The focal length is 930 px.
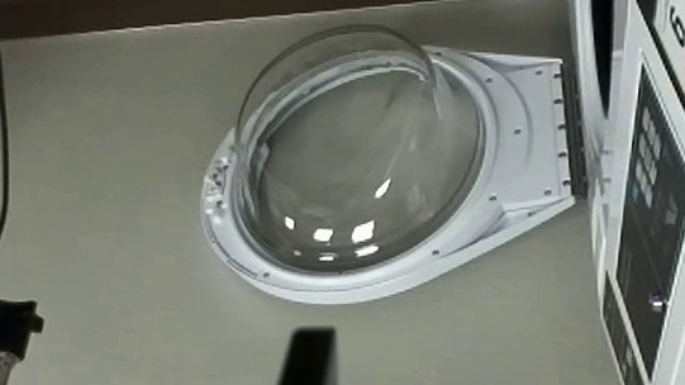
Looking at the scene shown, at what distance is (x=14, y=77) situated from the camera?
1.854m

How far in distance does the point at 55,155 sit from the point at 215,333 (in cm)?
51.7

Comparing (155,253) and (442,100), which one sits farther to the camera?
(155,253)

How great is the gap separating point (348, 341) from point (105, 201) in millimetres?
525

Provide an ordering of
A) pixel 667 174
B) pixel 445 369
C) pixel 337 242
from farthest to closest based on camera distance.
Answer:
pixel 337 242, pixel 445 369, pixel 667 174

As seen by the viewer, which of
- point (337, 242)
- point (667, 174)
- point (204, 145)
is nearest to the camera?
point (667, 174)

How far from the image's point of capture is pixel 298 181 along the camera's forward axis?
148.0 cm

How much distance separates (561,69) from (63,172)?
869 mm

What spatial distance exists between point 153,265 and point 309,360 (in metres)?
1.383

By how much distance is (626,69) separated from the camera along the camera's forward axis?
0.800 m

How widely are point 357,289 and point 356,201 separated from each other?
14.3 centimetres

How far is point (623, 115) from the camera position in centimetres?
84.2

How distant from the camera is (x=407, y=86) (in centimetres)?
143.6

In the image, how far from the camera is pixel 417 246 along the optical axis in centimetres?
130.8

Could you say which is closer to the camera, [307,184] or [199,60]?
[307,184]

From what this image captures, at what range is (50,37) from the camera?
6.259 ft

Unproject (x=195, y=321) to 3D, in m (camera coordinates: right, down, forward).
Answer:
(-0.221, 0.196, 1.417)

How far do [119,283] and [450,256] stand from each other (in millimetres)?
538

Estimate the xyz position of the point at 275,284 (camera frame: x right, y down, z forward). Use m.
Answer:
(-0.097, 0.136, 1.370)

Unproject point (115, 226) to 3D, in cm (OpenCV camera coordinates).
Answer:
(-37.2, 5.7, 156.4)

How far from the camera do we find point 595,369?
1221 mm

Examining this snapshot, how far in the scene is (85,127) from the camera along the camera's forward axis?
5.662ft

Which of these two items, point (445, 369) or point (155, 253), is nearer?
point (445, 369)
